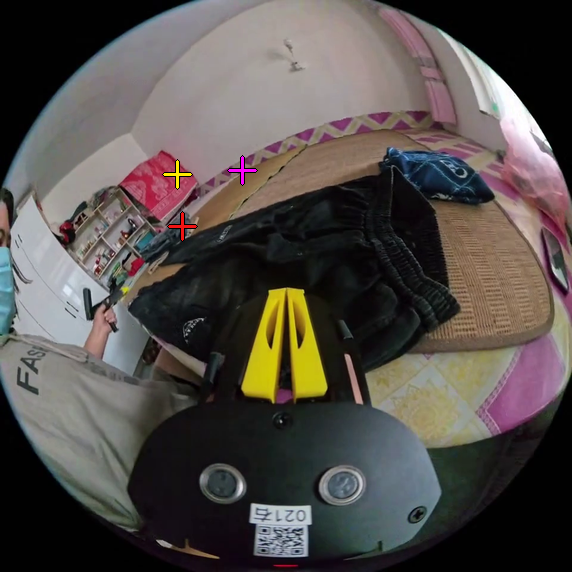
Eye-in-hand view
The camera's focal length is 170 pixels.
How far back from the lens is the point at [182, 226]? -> 1.18 meters
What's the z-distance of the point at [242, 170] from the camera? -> 2.80 meters
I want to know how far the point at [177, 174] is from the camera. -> 2.80 meters
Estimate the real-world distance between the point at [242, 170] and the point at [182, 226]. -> 2.45 meters
